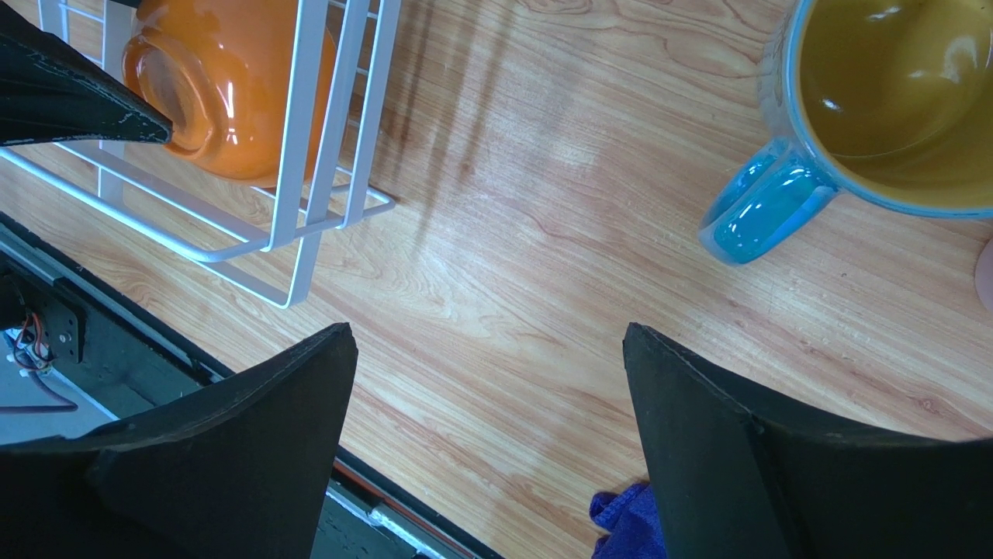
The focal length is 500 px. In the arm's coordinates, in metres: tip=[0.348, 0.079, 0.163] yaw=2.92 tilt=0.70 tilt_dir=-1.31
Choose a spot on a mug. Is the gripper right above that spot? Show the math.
Mug: at (873, 67)
Going straight down, the gripper lands at: (586, 240)
Gap right in the picture ≈ 0.118 m
Gap up in the picture ≈ 0.084 m
Picture right, in the arm's axes = (cos(yaw), sin(yaw)) = (cos(2.92), sin(2.92)) = (-0.976, 0.220)
Picture up, in the arm's axes = (-sin(yaw), cos(yaw)) = (-0.220, -0.976)
Move = gap right × picture right + gap up × picture up = 0.118 × (-0.976, 0.220) + 0.084 × (-0.220, -0.976) = (-0.134, -0.056) m
Target = tip + move = (0.348, 0.079) + (-0.134, -0.056) = (0.214, 0.023) m
Distance to move = √((-0.134)² + (-0.056)²) = 0.145 m
Lined up (within 0.02 m)? 0.145 ≥ 0.02, so no
